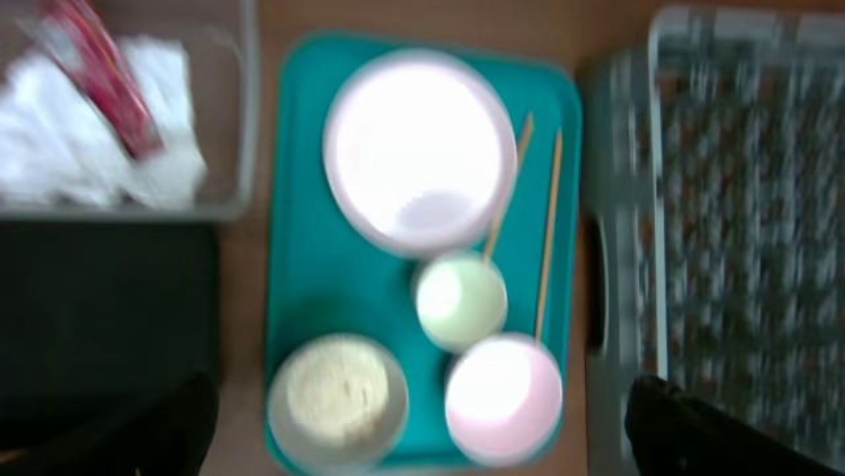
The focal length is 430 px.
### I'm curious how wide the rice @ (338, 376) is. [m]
The rice @ (338, 376): about 0.089 m.

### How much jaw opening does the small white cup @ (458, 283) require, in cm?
Around 7.6 cm across.

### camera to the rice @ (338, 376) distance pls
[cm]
It's about 40.3 cm away.

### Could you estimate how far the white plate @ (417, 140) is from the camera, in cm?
Its depth is about 42.2 cm.

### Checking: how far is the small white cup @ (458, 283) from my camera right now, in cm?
About 35.0 cm.

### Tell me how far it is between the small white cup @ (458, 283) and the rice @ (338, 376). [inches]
Straight line: 6.0 in.

